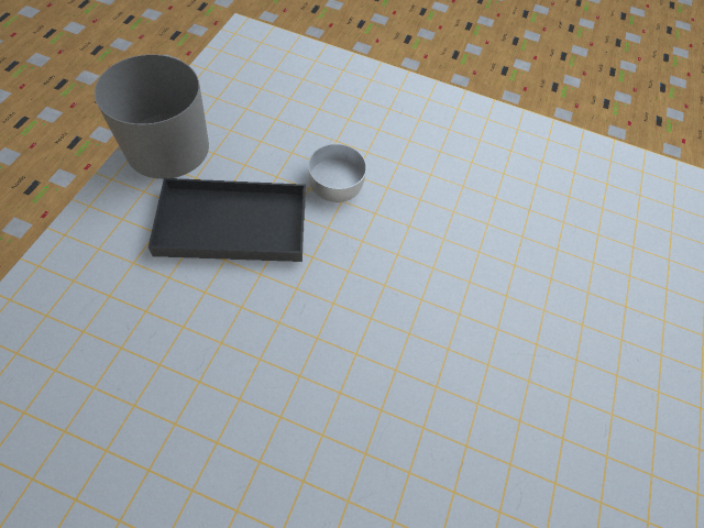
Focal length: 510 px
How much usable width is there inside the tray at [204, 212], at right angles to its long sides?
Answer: Around 9.8 centimeters.
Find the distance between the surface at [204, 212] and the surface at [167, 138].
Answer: Around 9.9 centimeters.
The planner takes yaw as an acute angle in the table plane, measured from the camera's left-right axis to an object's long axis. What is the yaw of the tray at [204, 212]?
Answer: Around 0°.
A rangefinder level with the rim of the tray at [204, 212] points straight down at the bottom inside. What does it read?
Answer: Around 1.8 centimeters.
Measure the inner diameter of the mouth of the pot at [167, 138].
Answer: Around 11.7 centimeters.
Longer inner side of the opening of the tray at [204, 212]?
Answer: Around 17.3 centimeters.
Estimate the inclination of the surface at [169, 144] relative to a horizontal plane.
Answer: Around 87°.
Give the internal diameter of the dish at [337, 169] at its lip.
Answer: Around 7.4 centimeters.
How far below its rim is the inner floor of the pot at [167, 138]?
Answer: Around 9.3 centimeters.
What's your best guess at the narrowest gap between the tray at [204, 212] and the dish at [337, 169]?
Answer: Around 1.0 centimeters.
